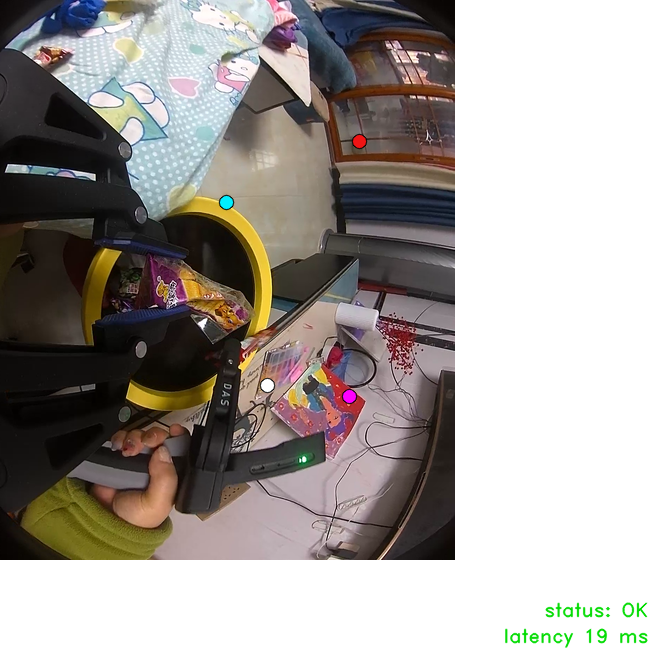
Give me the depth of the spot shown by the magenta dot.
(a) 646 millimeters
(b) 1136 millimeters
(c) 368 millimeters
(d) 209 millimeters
(a)
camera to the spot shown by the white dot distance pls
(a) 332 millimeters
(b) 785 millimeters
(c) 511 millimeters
(c)
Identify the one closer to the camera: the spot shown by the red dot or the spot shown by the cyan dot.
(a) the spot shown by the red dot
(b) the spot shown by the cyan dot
(b)
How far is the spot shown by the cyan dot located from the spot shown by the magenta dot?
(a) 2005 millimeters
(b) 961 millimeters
(b)
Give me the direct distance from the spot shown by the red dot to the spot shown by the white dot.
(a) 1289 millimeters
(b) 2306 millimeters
(b)
